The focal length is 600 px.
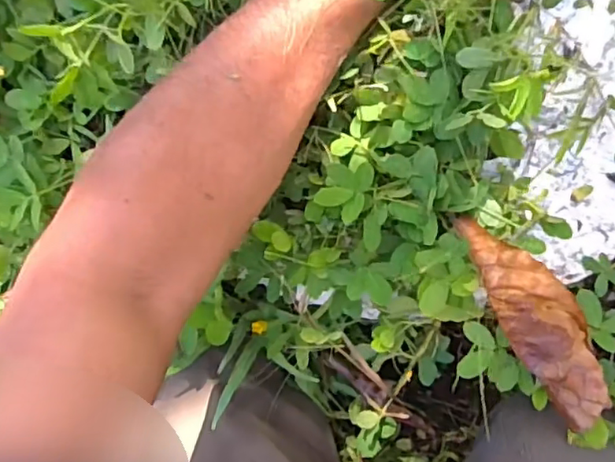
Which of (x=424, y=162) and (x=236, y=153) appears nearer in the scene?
(x=236, y=153)

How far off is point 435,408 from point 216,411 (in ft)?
0.800

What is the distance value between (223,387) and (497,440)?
23.7 centimetres

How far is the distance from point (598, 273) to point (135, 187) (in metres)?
0.293

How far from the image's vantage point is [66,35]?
35.4cm

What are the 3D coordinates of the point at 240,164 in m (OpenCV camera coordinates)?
(-0.033, -0.033, 0.312)

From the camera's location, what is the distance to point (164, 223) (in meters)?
0.288

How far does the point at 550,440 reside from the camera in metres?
0.450

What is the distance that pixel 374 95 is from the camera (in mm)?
358

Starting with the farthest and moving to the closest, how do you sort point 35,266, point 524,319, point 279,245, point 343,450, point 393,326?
point 343,450 > point 393,326 > point 279,245 > point 524,319 > point 35,266

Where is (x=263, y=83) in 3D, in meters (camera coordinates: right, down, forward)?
(-0.021, -0.073, 0.313)

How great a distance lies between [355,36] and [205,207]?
13.2 centimetres

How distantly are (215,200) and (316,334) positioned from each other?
0.502 feet

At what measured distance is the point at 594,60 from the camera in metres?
0.352

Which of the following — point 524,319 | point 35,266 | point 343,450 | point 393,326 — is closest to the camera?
point 35,266

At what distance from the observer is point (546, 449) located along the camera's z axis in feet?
1.473

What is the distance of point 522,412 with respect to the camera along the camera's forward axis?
467 mm

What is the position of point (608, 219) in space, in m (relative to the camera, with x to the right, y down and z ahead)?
(0.196, -0.008, 0.377)

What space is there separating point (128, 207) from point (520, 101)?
199mm

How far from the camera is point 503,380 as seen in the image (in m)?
0.370

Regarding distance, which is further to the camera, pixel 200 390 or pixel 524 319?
pixel 200 390

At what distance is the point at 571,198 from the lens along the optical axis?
0.382m

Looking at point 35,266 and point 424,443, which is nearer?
point 35,266
